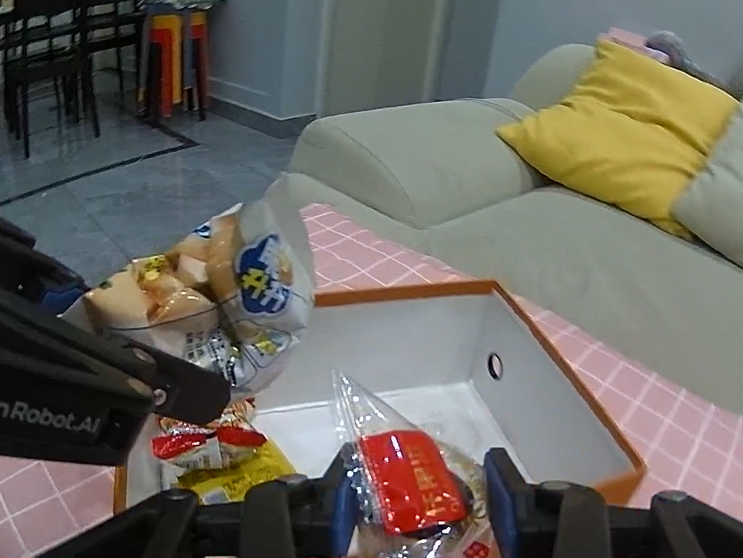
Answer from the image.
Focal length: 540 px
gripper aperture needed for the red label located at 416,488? 1.7cm
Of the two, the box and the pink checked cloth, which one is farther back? the box
